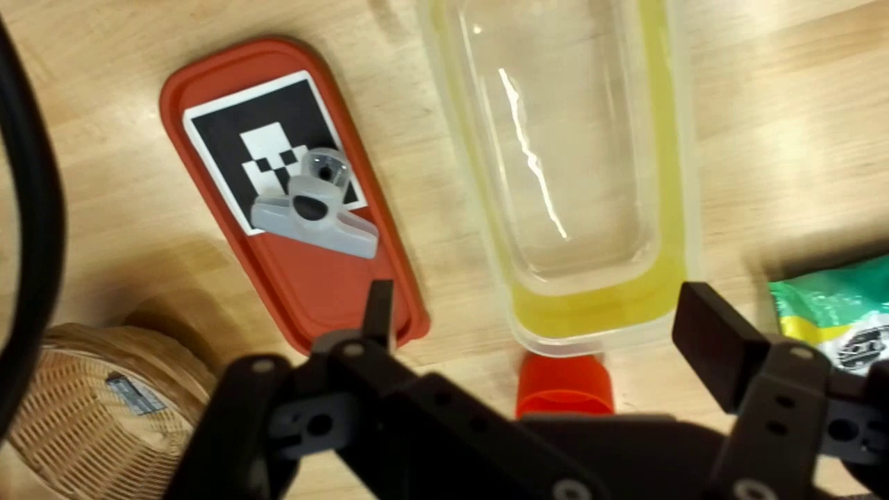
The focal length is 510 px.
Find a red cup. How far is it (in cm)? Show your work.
Location: (563, 385)
Opposite edges: (518, 385), (611, 382)
Size in pixels = √((611 − 518)² + (385 − 382)²) = 93 px
True size ≈ 6.8 cm
Depth = focal length × true size ÷ size in pixels = 510 × 6.8 ÷ 93 = 37.3 cm
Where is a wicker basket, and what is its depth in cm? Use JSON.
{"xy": [105, 417], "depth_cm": 45.4}
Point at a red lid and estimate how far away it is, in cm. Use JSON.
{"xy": [323, 292], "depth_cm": 39.3}
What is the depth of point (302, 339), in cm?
41.2
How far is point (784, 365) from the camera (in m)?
0.112
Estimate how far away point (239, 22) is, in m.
0.303
